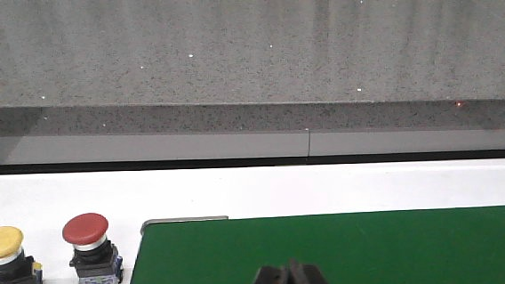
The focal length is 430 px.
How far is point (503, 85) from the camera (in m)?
0.573
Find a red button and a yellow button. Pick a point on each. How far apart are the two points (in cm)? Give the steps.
Red button: at (87, 230), depth ≈ 39.0 cm
Yellow button: at (10, 241), depth ≈ 37.9 cm
Gap across the image ≈ 6.2 cm
Depth gap = 39.0 - 37.9 = 1.1 cm
Straight-line distance = √(gap across the image² + depth gap²) = √(6.2² + 1.1²) = 6.3 cm
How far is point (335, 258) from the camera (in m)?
0.369
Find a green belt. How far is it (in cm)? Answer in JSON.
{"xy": [400, 277], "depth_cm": 35.4}
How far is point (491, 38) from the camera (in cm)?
71.4
